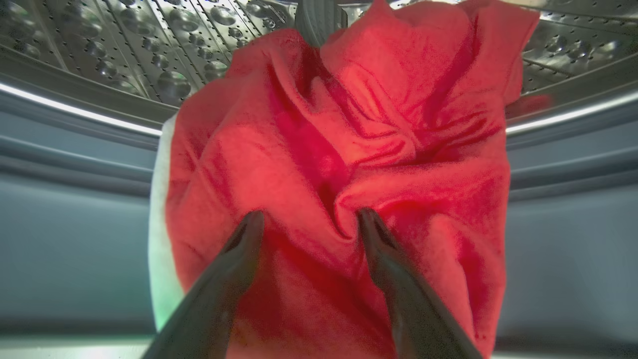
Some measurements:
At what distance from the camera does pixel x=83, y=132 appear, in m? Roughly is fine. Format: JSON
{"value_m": 0.10}
